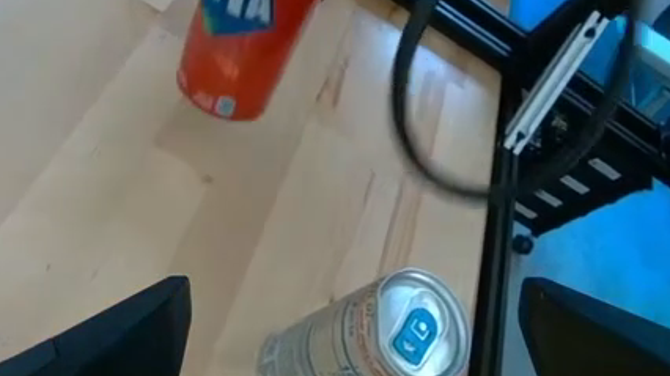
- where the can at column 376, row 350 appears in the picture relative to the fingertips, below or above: below
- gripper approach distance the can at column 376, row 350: 79 millimeters
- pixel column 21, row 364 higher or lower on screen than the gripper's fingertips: lower
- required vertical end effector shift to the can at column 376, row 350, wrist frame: 70 millimeters down
